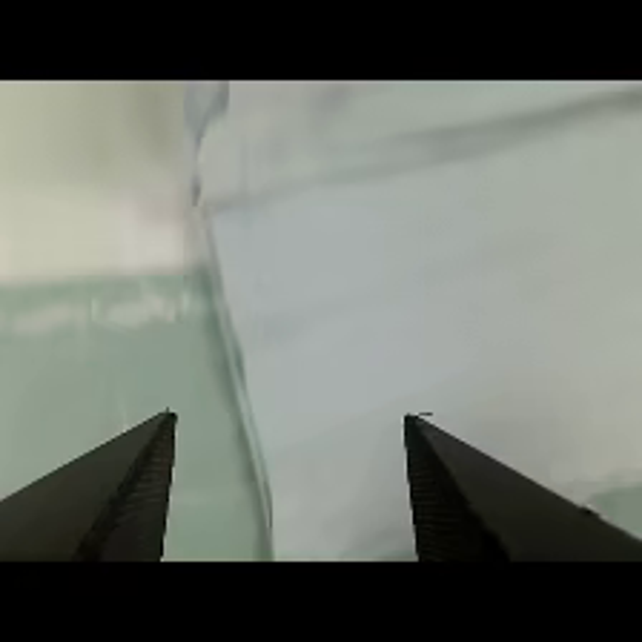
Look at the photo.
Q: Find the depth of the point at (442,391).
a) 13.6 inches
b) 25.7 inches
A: a
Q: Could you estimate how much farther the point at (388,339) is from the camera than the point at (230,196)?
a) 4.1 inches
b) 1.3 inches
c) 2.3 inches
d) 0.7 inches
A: c
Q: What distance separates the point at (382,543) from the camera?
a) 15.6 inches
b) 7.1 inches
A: a
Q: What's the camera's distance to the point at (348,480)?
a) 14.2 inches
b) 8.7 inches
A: a
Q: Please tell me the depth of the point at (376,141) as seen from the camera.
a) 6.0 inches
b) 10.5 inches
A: b
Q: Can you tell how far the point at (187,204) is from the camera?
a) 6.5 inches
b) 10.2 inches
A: b
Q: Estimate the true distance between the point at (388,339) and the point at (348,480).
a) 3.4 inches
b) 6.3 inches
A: a
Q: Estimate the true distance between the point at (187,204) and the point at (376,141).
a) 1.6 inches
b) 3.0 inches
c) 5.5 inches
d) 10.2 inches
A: b
